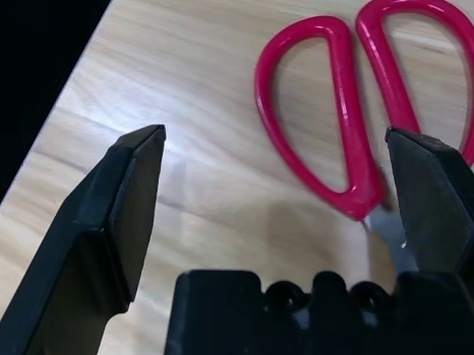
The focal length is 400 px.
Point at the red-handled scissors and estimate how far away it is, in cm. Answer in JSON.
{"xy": [363, 194], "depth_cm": 14.2}
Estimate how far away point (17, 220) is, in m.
0.181
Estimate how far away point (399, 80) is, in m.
0.152
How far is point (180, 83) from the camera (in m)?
0.182
